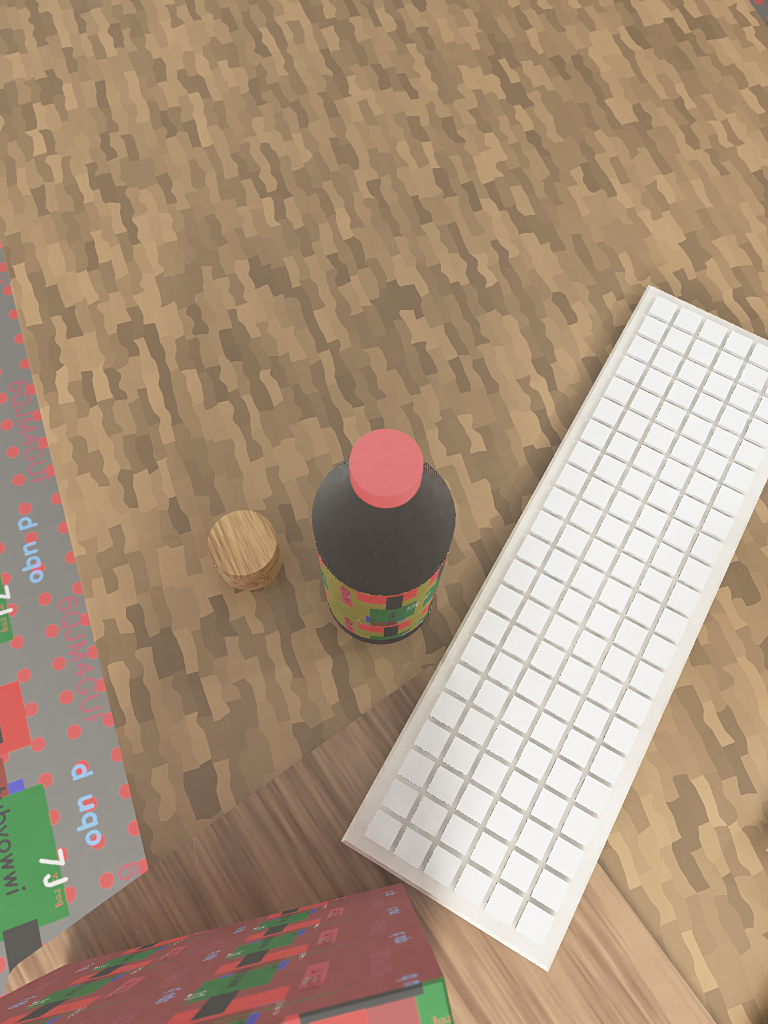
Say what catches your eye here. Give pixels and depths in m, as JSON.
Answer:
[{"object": "keyboard", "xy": [578, 634], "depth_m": 0.498}, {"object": "bottle", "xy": [382, 537], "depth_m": 0.355}]

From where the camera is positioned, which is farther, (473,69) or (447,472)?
(473,69)

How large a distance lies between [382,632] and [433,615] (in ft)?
0.175

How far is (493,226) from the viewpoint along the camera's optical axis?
62.3cm

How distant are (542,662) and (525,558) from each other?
0.066 meters

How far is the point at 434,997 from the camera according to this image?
19.7cm

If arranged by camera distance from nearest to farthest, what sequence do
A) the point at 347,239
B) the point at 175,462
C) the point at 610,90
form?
the point at 175,462
the point at 347,239
the point at 610,90

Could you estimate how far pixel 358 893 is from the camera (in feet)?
1.496

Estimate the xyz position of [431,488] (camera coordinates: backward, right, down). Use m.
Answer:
(-0.365, 0.021, -0.011)

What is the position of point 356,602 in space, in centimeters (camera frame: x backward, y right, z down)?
(-41.8, -1.4, 4.7)

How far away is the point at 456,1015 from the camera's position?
1.438 feet

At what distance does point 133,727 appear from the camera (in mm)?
490

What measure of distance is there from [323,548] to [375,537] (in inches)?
1.35

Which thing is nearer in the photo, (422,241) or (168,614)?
(168,614)

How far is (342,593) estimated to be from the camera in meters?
0.417

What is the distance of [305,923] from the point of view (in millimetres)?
374

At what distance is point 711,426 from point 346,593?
0.292 metres

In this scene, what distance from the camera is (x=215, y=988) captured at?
25.8 centimetres
